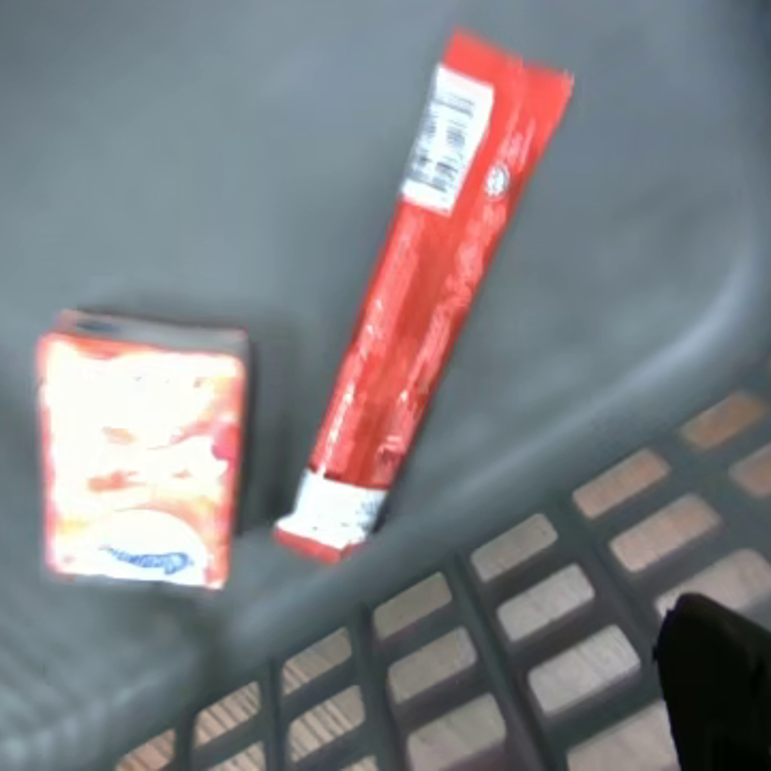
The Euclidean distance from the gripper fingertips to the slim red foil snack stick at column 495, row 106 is 146 millimetres.
